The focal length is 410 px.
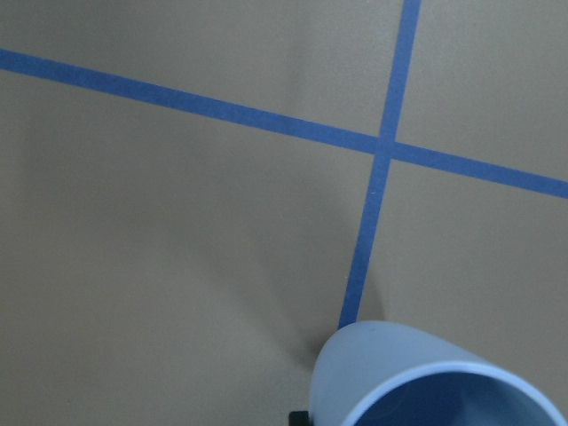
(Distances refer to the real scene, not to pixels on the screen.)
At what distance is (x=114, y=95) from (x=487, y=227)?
0.219 metres

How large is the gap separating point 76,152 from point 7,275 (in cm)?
7.3

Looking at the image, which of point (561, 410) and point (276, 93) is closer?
point (276, 93)

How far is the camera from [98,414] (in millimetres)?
221

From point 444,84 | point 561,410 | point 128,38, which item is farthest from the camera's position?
point 561,410

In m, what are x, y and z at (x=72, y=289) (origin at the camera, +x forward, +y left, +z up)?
(0.216, 0.111, -0.039)

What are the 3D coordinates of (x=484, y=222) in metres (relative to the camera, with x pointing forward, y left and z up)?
(0.239, -0.116, -0.004)

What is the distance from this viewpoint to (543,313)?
0.811 ft

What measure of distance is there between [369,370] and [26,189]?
0.188m

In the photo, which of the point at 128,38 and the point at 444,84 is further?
the point at 444,84

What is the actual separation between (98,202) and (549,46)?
10.52 inches

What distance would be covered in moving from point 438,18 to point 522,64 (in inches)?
2.21

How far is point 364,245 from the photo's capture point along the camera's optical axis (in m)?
0.232

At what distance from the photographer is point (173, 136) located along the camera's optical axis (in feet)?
0.711

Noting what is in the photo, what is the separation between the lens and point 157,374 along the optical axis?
224mm

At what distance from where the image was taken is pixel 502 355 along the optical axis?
24.6 cm

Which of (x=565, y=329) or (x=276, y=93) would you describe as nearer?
(x=276, y=93)

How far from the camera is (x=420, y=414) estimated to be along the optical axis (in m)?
0.217

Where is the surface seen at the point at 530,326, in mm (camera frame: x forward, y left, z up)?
(247, -148, -67)

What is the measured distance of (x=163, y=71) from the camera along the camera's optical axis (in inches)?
8.42

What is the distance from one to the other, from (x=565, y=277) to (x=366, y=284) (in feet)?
0.405

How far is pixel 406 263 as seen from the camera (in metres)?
0.235

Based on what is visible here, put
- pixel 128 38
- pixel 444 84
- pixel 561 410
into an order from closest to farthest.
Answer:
pixel 128 38 → pixel 444 84 → pixel 561 410
